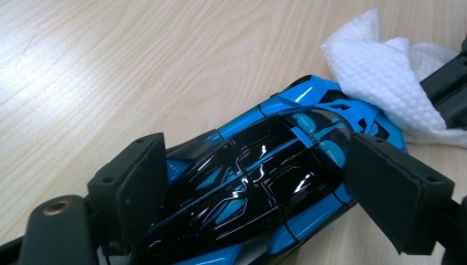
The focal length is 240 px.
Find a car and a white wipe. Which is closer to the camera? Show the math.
Car: pixel (257, 192), depth ≈ 8.8 cm
White wipe: pixel (380, 69), depth ≈ 12.1 cm
Depths: 8.8 < 12.1
Closer to the camera: car
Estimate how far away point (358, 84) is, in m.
0.124
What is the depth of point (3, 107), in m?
0.161
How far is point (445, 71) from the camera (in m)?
0.116
